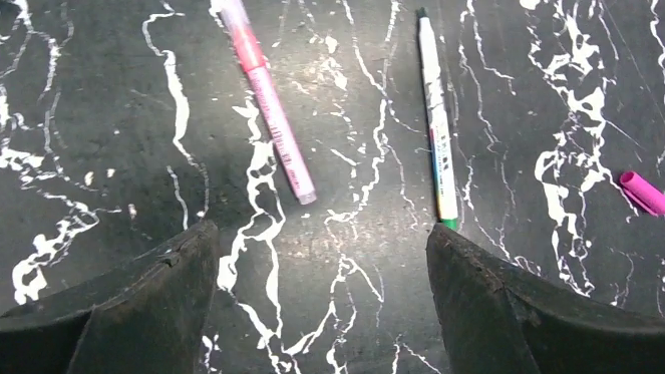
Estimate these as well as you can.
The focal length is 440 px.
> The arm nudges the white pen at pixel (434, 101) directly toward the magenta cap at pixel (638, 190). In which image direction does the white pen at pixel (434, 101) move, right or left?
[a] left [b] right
b
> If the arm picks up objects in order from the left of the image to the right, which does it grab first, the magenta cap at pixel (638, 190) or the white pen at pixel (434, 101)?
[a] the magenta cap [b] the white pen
b
